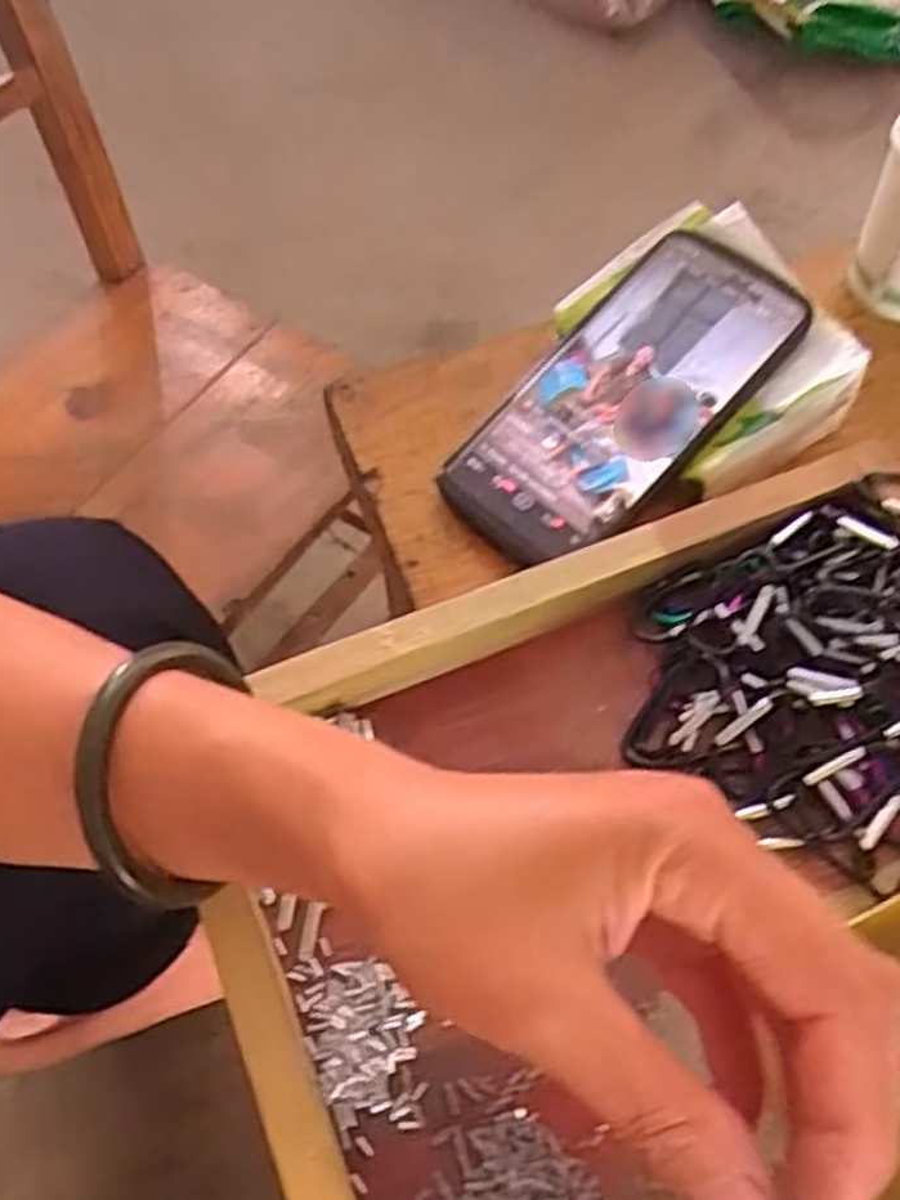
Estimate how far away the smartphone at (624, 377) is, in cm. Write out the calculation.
Opposite edges: (759, 263), (489, 545)
Physical span across the view ≈ 16.6 cm
Span in pixels = √((759 − 489)² + (545 − 263)²) = 390 px
Focal length ≈ 990 px
Depth = focal length × physical span / span in pixels = 990 × 16.6 / 390 = 42.1 cm
